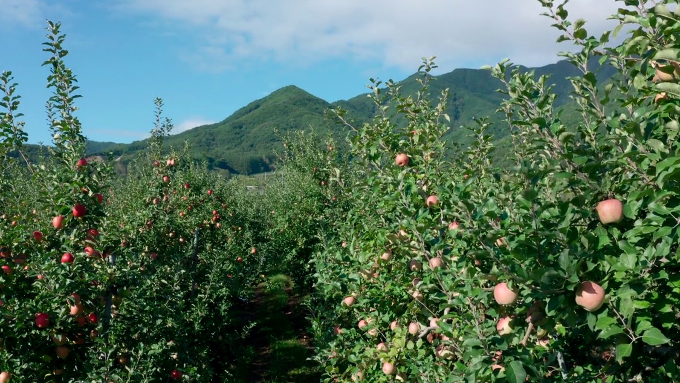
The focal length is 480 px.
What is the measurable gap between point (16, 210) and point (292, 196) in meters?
7.80

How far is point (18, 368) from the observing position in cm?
341

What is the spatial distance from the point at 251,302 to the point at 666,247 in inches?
450

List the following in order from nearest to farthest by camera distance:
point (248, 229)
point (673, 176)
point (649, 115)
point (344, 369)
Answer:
1. point (673, 176)
2. point (649, 115)
3. point (344, 369)
4. point (248, 229)

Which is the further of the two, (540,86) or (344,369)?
(344,369)

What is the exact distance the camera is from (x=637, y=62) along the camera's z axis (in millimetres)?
2005

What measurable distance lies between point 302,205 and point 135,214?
16.0 feet

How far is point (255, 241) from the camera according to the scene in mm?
12798

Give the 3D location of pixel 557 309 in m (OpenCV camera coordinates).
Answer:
(0.78, 0.42, 1.72)

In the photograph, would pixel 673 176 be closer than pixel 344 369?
Yes

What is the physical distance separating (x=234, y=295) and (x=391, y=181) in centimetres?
657

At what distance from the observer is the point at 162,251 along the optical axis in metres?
7.30

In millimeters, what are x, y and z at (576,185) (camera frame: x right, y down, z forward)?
(944, -24, 1918)

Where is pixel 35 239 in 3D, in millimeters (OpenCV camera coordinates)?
(-2651, 418, 4260)

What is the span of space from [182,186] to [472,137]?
5.76 meters

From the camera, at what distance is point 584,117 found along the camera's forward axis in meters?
2.30

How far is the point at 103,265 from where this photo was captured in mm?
4091

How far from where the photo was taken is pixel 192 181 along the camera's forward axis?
31.7 feet

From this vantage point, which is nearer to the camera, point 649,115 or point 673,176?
point 673,176

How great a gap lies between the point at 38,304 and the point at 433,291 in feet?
9.86

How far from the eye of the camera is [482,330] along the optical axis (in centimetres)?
219

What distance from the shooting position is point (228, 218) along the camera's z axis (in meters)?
10.9

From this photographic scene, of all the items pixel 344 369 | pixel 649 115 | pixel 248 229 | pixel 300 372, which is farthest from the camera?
pixel 248 229
